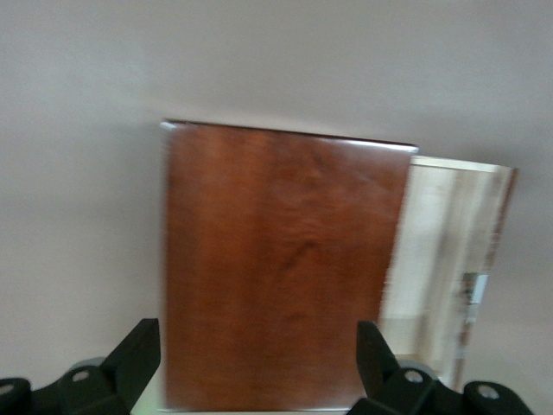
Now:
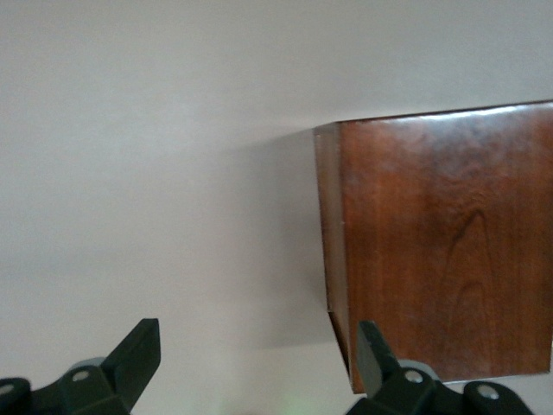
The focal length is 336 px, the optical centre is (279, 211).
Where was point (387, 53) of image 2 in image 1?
[284, 59]
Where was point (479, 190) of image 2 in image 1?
[315, 222]
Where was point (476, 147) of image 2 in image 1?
[316, 176]
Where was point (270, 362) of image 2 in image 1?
hidden
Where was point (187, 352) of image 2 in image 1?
[27, 340]
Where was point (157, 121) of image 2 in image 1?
[15, 78]
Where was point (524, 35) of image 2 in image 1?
[420, 72]
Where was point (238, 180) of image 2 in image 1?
[106, 162]
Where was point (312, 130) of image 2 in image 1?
[194, 124]
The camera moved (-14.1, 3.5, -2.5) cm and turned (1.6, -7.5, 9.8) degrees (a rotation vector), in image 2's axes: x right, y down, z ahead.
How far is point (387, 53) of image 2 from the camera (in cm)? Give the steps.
Match in image 1: (284, 59)
Lens distortion: small
Without the rotation = (284, 59) rotated by (-1.6, 7.5, -9.8) degrees = (303, 67)
Parallax in x = 303 - 387 = -84 px
Pixels from centre = 303 - 279 = 24 px
Depth = (focal length * move right - pixels from centre * move ahead) / parallax = (336 * (-14.1) - 24 * (-2.5)) / (-84) = (-4737.6 - (-60)) / (-84) = -4677.6 / (-84) = 55.7 cm
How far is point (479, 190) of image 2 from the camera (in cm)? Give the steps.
Match in image 1: (315, 222)
Lens distortion: small
Without the rotation = (315, 222) rotated by (-1.6, 7.5, -9.8) degrees = (362, 221)
Parallax in x = 362 - 479 = -117 px
Pixels from centre = 362 - 279 = 83 px
Depth = (focal length * move right - pixels from centre * move ahead) / parallax = (336 * (-14.1) - 83 * (-2.5)) / (-117) = (-4737.6 - (-207.5)) / (-117) = -4530.1 / (-117) = 38.7 cm
